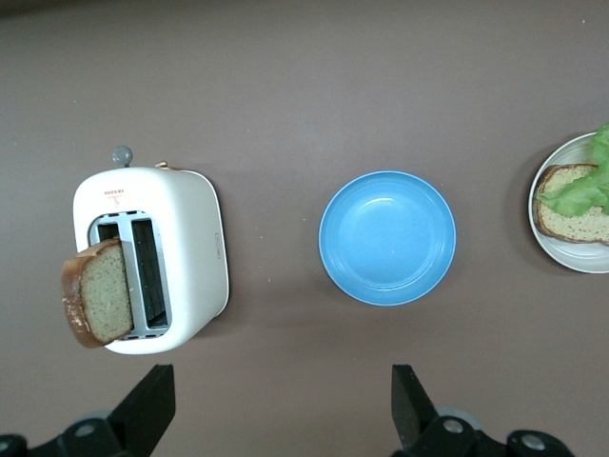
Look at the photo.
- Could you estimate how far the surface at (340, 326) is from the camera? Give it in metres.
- Roughly 0.576 metres from the viewpoint.
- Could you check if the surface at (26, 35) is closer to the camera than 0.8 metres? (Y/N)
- Y
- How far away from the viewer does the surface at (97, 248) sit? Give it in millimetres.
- Roughly 391 millimetres.
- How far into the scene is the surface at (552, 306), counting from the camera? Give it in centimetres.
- It's 55.0 centimetres away.
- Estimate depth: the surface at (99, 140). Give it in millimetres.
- About 574 millimetres.
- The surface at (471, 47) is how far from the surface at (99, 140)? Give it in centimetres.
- I get 57.6 centimetres.
